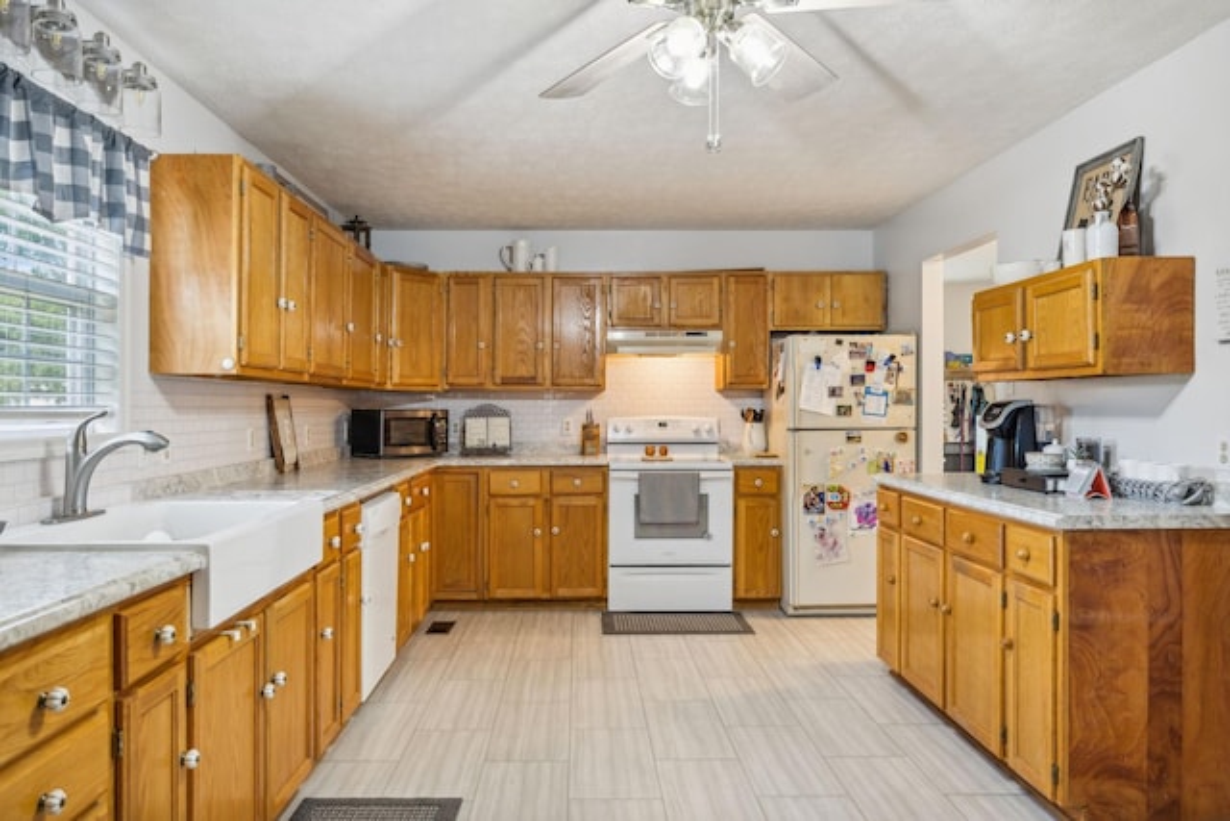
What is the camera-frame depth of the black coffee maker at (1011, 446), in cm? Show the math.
Opposite edges: (997, 401), (997, 483)
True size parallel to the image plane ≈ 34.6 cm
Size in the image = 483 − 401 = 82 px
Focal length ≈ 690 px
Depth = focal length × true size ÷ size in the image = 690 × 34.6 ÷ 82 = 291.1 cm
